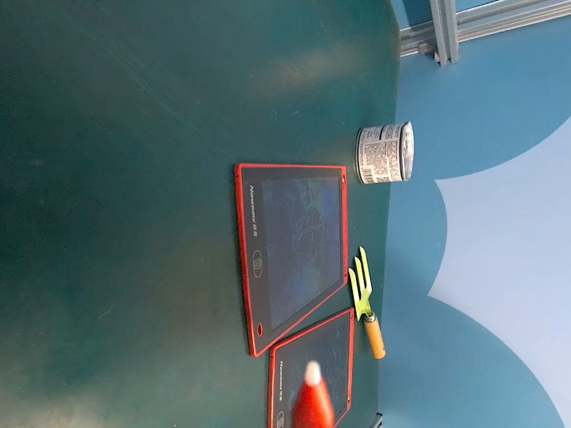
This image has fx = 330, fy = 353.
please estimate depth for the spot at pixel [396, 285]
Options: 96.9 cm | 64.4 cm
64.4 cm
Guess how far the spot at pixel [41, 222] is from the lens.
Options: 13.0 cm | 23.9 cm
13.0 cm
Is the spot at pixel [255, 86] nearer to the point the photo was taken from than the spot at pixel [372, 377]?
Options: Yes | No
Yes
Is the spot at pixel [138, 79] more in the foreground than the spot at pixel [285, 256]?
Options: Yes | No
Yes
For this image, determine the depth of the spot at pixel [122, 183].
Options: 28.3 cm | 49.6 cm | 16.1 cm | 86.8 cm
16.1 cm
